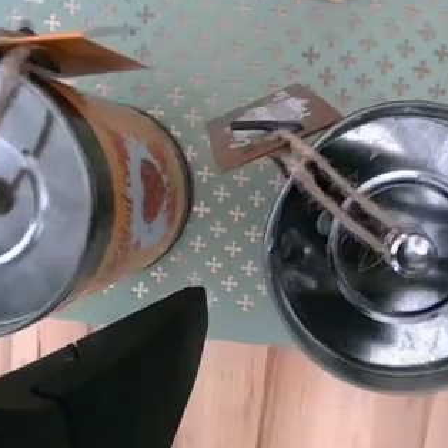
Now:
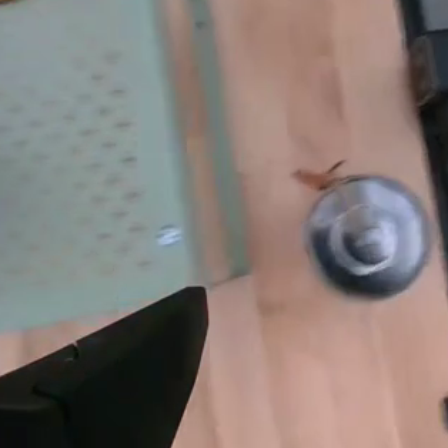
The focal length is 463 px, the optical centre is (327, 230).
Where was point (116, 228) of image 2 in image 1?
out of view
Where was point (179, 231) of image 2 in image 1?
out of view
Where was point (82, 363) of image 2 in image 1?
on the gripper
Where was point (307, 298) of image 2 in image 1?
out of view
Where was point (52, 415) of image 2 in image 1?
on the gripper
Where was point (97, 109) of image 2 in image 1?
out of view
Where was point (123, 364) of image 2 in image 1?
on the gripper
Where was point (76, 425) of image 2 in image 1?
on the gripper
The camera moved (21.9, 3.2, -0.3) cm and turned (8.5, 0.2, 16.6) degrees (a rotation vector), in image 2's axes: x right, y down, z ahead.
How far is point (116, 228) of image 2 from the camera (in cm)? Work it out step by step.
In image 1: out of view, so can't triangulate
Depth ≈ 20.8 cm
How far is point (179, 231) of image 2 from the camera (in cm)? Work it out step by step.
In image 1: out of view, so can't triangulate
Depth ≈ 20.7 cm
